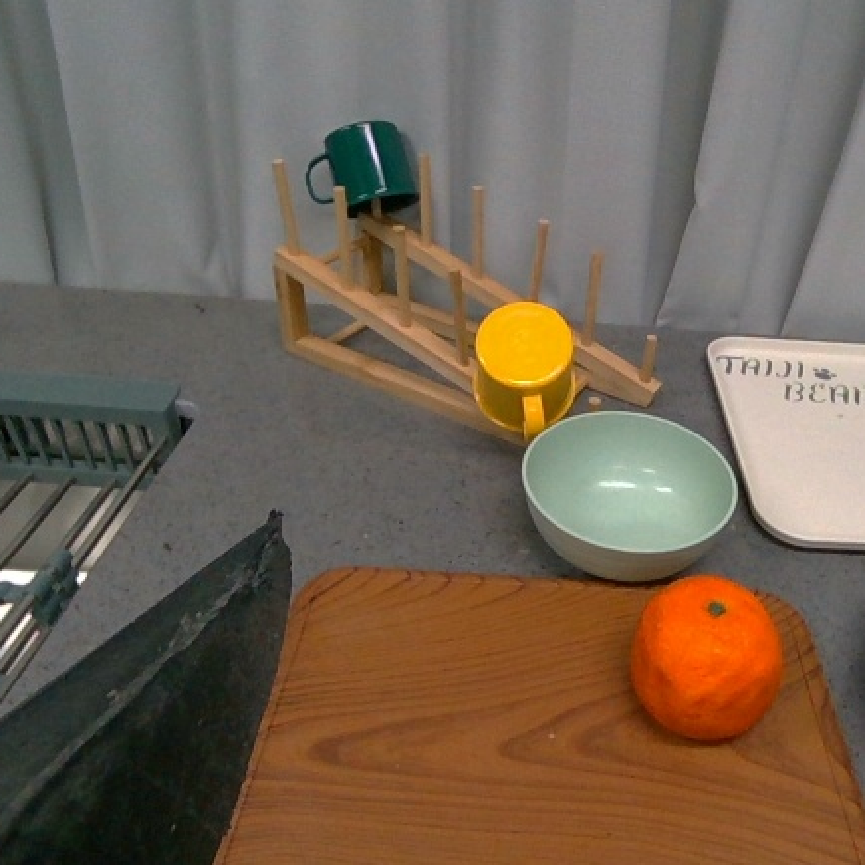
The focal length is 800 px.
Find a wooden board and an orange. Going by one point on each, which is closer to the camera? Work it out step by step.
Wooden board: at (463, 715), depth ~ 40.8 cm
Orange: at (707, 659), depth ~ 36.7 cm
Depths: 36.7 < 40.8
Answer: orange
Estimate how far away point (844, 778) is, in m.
0.390
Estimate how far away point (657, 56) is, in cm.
65.0
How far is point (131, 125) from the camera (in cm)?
70.9
